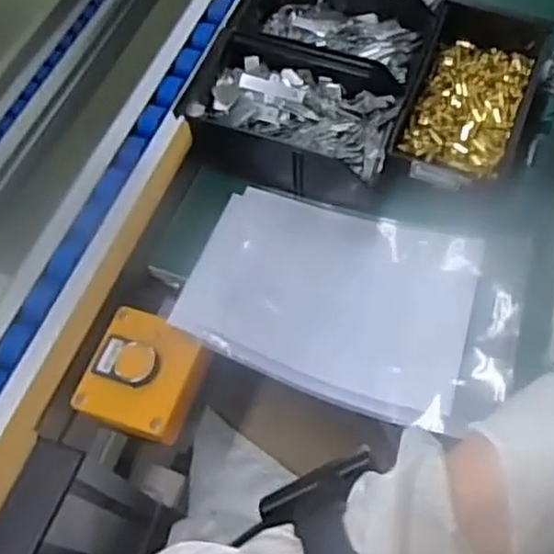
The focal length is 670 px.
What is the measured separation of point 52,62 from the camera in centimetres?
111.3

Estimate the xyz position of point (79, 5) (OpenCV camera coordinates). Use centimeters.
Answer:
(-33.7, -46.4, 115.2)

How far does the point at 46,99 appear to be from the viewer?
43.43 inches

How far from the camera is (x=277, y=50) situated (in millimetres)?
573

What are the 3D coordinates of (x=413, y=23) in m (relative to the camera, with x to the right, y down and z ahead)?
(0.127, -0.236, 0.600)

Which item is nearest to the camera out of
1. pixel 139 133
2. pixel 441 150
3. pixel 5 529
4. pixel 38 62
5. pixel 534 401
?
pixel 534 401

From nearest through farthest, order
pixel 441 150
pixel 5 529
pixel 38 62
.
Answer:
pixel 5 529 < pixel 441 150 < pixel 38 62

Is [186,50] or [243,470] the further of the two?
[186,50]

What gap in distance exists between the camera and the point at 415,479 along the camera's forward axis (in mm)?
318

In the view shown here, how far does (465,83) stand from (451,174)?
0.344 feet

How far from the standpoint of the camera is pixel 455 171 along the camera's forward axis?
542mm

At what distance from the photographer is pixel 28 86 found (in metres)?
1.084

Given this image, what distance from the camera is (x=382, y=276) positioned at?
1.814ft

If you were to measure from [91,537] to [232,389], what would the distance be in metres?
0.174

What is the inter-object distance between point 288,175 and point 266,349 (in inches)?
5.71

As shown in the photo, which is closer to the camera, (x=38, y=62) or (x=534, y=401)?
(x=534, y=401)

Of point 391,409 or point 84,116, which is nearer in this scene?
point 391,409

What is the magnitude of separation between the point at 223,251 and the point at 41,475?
0.655 ft

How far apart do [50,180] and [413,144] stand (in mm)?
771

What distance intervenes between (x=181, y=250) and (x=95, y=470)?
205 mm

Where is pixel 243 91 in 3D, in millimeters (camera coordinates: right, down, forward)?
(-29, -160, 573)

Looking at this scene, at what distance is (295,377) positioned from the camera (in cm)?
50.0

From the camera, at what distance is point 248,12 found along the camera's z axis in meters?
0.654
